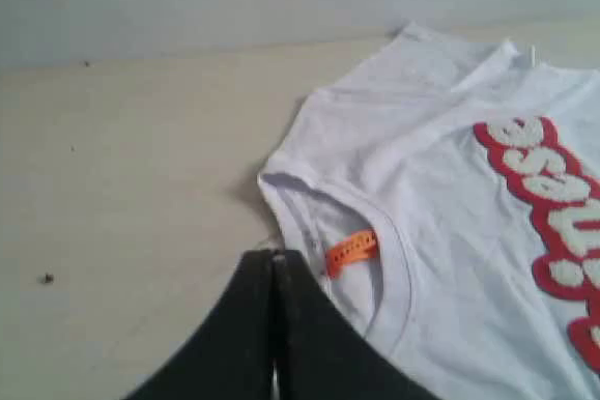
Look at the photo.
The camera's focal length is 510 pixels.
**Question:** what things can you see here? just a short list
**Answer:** a t-shirt, a table, a wall and dark gripper fingers

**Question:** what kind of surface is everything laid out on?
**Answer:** it's on a flat, pale beige tabletop.

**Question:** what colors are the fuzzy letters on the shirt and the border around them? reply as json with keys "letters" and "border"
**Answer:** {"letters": "white", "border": "red"}

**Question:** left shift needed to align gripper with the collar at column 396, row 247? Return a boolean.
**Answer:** False

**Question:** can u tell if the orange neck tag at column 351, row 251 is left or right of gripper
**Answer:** Right.

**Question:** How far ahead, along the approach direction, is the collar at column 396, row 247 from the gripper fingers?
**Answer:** Around 212mm.

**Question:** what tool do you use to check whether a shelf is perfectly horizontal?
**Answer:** a spirit level

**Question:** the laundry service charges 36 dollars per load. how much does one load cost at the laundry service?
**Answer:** 36 dollars

